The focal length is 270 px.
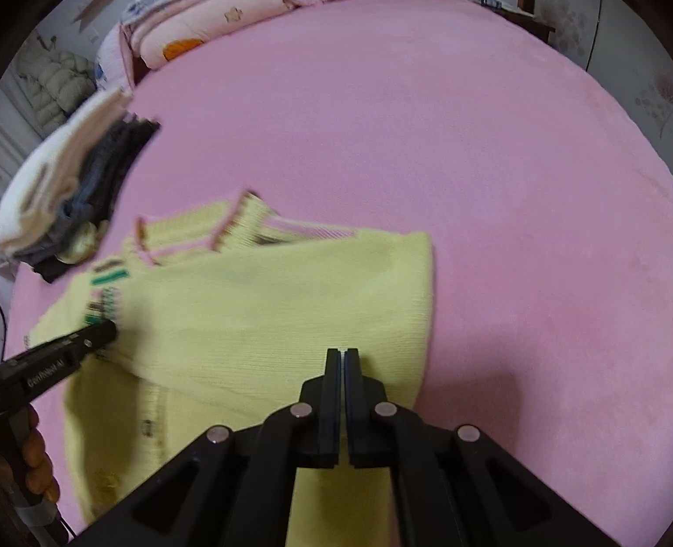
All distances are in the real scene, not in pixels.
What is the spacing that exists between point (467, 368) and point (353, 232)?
103 millimetres

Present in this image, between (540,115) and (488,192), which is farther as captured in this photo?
(540,115)

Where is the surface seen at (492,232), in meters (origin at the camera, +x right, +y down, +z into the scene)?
(0.100, -0.028, 0.150)

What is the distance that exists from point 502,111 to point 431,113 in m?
0.084

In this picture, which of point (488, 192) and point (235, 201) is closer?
point (488, 192)

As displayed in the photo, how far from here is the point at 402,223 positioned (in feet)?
0.539

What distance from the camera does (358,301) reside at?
14.5 cm

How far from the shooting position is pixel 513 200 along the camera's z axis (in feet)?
0.513

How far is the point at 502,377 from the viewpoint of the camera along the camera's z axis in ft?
0.375

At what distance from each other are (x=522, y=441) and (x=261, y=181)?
256 millimetres

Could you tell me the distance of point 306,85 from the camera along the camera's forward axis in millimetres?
275

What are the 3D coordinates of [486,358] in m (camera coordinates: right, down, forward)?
(0.079, 0.044, 0.121)

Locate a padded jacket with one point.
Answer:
[51, 89]

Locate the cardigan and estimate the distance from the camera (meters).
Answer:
[276,317], 0.149 meters

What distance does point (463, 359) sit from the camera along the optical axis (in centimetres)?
12.4

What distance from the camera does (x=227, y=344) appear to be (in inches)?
5.74

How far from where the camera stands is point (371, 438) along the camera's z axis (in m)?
0.066

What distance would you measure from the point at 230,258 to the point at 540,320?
196mm
